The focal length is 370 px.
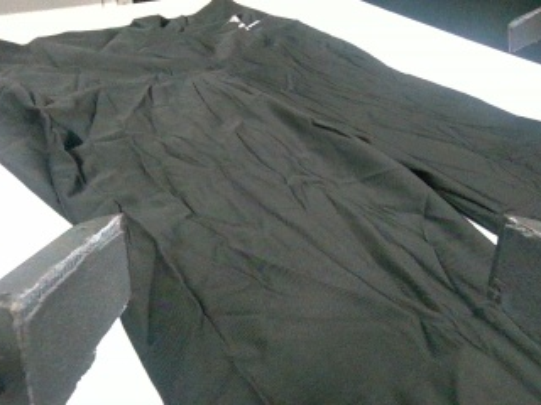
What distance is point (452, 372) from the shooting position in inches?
5.69

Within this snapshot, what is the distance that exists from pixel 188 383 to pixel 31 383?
8.0 cm

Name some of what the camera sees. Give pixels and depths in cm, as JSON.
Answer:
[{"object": "wrinkled black cloth", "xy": [274, 210], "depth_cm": 20.4}]

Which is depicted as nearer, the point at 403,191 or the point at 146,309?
the point at 146,309

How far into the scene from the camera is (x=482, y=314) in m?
0.17

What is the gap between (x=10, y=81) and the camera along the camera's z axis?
25.4 centimetres

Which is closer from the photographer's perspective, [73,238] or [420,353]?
[73,238]

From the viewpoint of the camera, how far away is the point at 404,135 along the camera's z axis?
0.920ft

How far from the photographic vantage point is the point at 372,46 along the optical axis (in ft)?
1.41

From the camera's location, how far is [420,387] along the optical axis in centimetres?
13.9

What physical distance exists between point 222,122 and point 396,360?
7.25 inches

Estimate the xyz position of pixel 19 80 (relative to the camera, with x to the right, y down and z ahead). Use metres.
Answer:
(-0.185, -0.090, 0.272)

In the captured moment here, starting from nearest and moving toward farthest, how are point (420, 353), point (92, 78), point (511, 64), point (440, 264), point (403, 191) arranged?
1. point (420, 353)
2. point (440, 264)
3. point (403, 191)
4. point (92, 78)
5. point (511, 64)

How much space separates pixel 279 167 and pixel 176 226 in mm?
78

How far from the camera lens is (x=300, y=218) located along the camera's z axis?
0.661ft

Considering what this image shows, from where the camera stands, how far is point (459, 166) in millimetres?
261

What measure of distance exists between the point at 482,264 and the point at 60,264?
0.635ft

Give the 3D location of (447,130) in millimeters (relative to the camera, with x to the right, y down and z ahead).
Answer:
(145, -59, 296)
